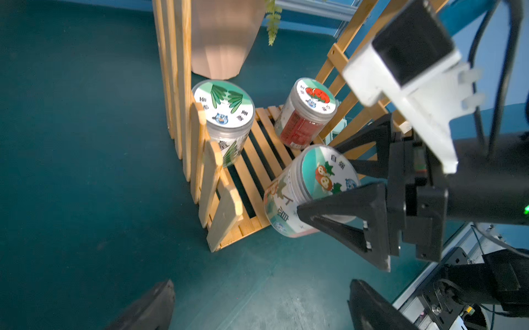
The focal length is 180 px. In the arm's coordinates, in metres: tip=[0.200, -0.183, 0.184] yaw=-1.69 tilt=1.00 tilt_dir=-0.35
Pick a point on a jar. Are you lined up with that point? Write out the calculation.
Jar: at (309, 108)
Where the gripper would land, going straight down: (217, 285)
Offset right in the picture ≈ 0.103 m
Offset up in the picture ≈ 0.222 m
Picture right, in the arm's axes = (cos(yaw), sin(yaw)) = (cos(-1.69), sin(-1.69)) = (-0.119, -0.993)
Picture up, in the arm's axes = (-sin(yaw), cos(yaw)) = (0.993, -0.119)
Move = offset right × picture right + offset up × picture up = 0.103 × (-0.119, -0.993) + 0.222 × (0.993, -0.119) = (0.208, -0.129) m
Goal = tip + move = (0.200, -0.183) + (0.208, -0.129) = (0.408, -0.312) m
Distance to move = √(0.208² + (-0.129)²) = 0.245 m
Lined up (within 0.02 m)? 0.245 ≥ 0.02, so no
